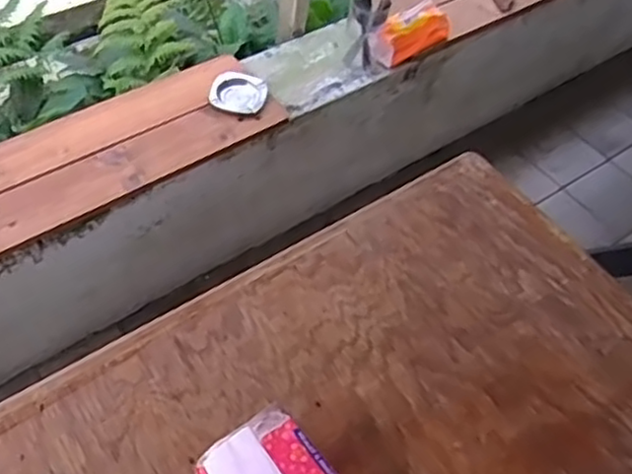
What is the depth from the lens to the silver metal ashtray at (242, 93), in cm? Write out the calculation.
Edge pixels: (208, 93), (268, 93)
Real size parallel to the image plane ≈ 12.8 cm
Size in the image = 268 - 208 = 60 px
Focal length ≈ 700 px
Distance = focal length × real size / size in the image = 700 × 12.8 / 60 = 149.3 cm
